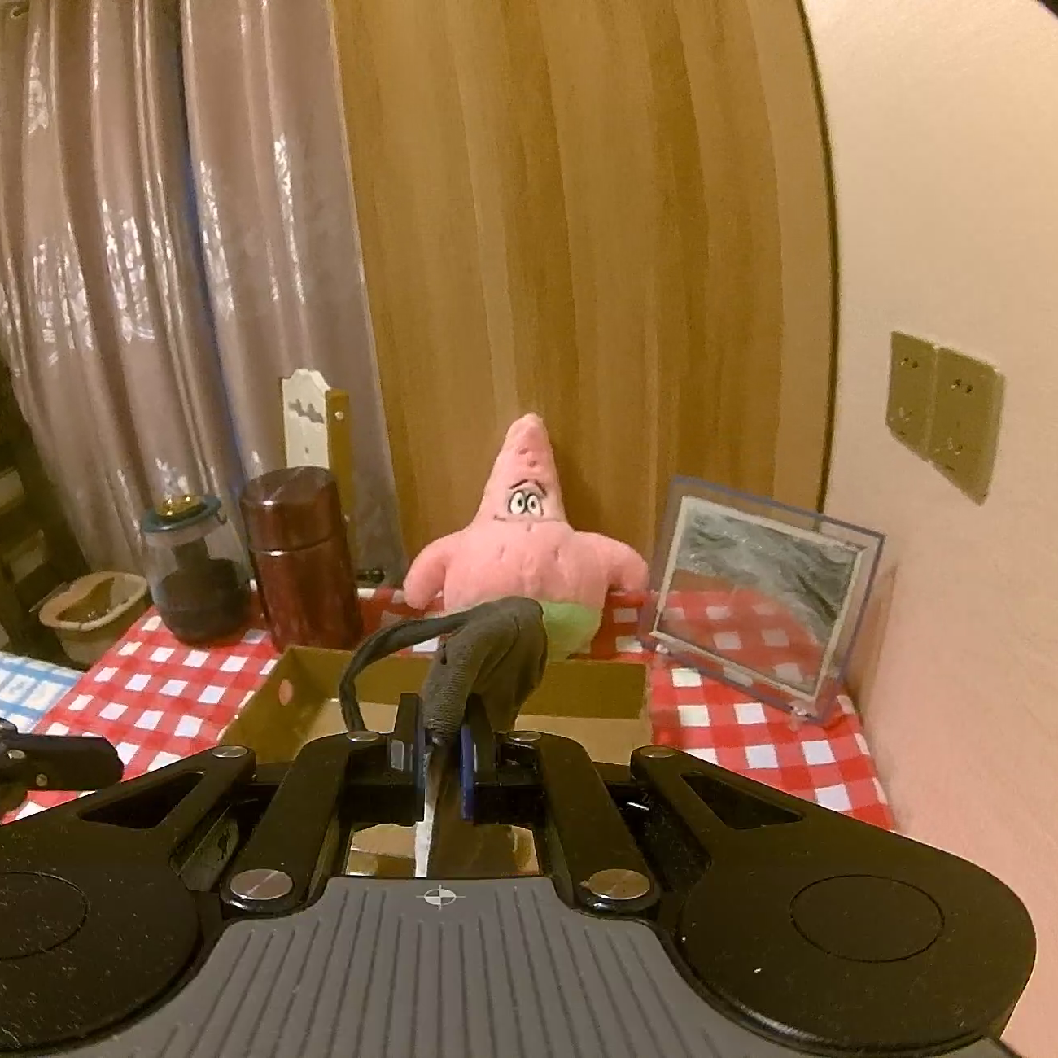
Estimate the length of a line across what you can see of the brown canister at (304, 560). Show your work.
True size ≈ 10.5 cm
Opposite edges: (254, 571), (349, 551)
Size in the image = sqrt((349 - 254)^2 + (571 - 551)^2) = 97 px
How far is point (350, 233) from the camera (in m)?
1.391
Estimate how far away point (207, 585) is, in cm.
69.1
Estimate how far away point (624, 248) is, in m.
0.529
